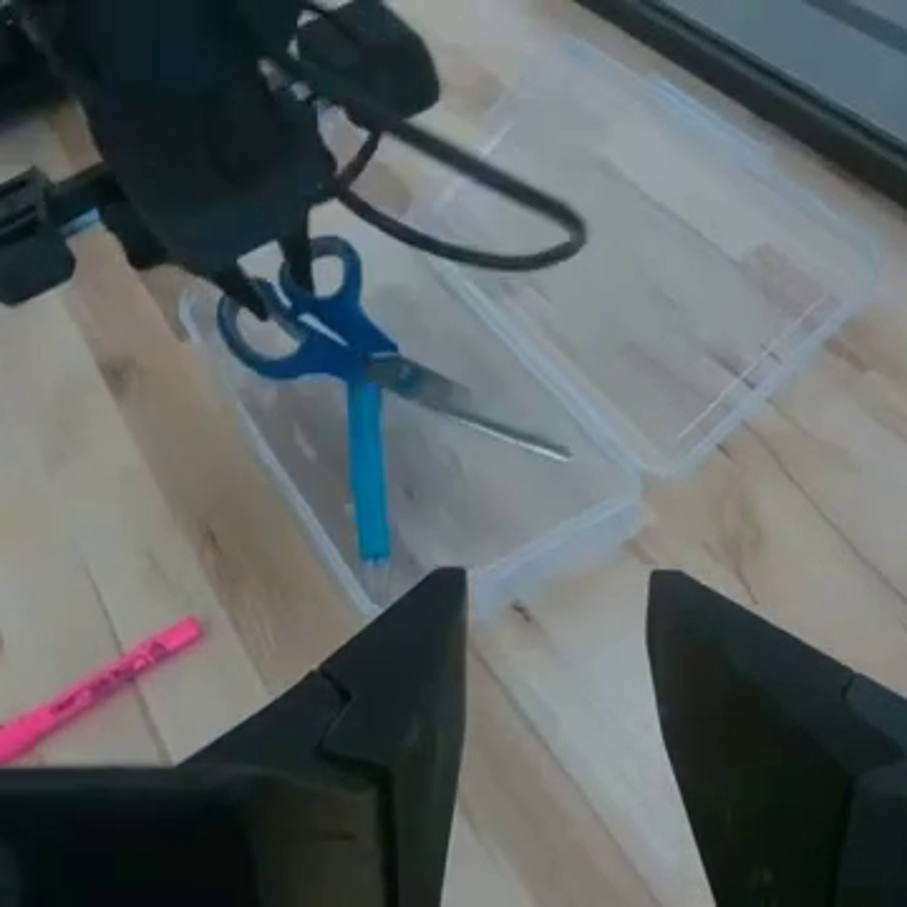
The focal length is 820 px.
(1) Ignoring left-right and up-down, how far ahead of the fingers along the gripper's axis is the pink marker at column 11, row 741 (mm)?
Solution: 166 millimeters
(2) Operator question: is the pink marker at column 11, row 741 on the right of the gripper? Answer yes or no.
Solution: no
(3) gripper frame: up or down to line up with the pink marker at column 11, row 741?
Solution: down
